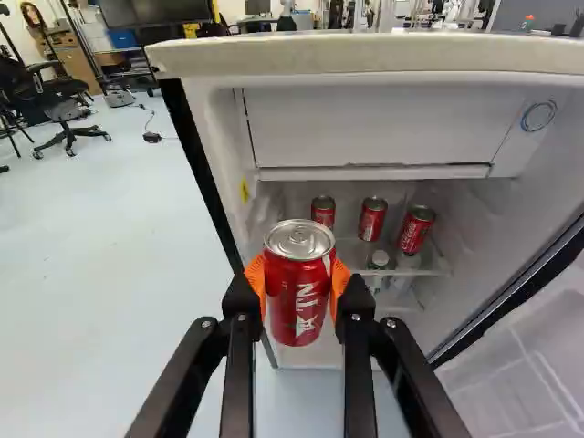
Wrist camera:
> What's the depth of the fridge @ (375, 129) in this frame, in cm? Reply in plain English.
From the lens, the fridge @ (375, 129) is about 26.1 cm away.
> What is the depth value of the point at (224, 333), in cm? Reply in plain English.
Seen from the camera, the point at (224, 333) lies at a depth of 12.3 cm.
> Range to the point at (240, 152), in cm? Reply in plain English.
The point at (240, 152) sits 27.9 cm from the camera.
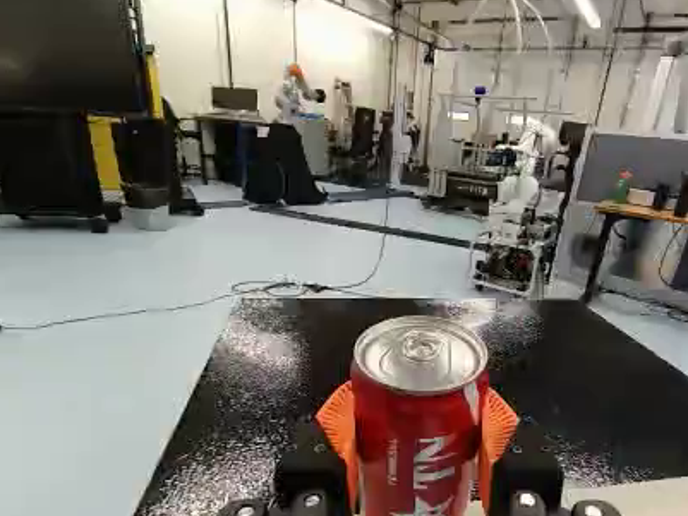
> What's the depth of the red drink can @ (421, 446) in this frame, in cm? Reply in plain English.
From the lens, the red drink can @ (421, 446) is about 16.0 cm away.
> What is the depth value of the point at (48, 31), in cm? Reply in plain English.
Seen from the camera, the point at (48, 31) lies at a depth of 350.7 cm.
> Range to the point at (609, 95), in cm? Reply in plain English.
The point at (609, 95) sits 672.6 cm from the camera.
